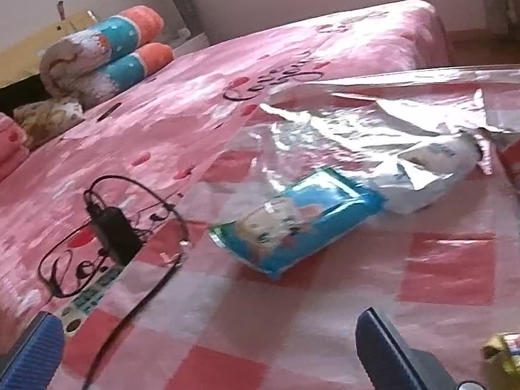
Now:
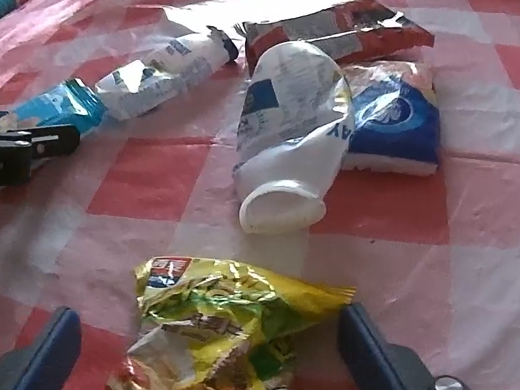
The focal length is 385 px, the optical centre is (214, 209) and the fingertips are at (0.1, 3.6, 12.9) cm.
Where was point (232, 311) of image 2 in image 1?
out of view
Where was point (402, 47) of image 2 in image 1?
out of view
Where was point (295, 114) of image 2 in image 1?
out of view
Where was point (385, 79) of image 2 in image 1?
out of view
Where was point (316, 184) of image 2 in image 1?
out of view
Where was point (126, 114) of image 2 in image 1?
[409, 209]
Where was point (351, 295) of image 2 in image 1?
out of view
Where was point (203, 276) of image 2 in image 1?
out of view
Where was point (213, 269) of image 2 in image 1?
out of view
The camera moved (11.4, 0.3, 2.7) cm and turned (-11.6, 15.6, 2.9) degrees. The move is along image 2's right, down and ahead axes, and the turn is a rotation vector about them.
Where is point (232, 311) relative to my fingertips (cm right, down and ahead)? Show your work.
Match in image 1: out of view, so can't triangulate
Estimated depth ≈ 10.3 cm
Right of the camera = (x − centre x) × depth / focal length = (232 − 214) × 10.3 / 385 = 0.5 cm
Down from the camera = (y − centre y) × depth / focal length = (311 − 209) × 10.3 / 385 = 2.7 cm
From the fingertips = (right, down, depth) − fingertips = (0.5, 2.7, 10.3) − (0.1, 3.6, 12.9) = (0.4, -0.9, -2.6) cm
Between the fingers? maybe
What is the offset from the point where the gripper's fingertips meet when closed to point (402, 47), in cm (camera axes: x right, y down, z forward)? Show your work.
Match in image 1: out of view, so can't triangulate
Estimated depth ≈ 18.4 cm
Right of the camera ≈ 10.6 cm
Down from the camera ≈ -9.2 cm
From the fingertips = (right, down, depth) − fingertips = (10.6, -9.2, 18.4) − (0.1, 3.6, 12.9) = (10.5, -12.8, 5.5) cm
Between the fingers? no
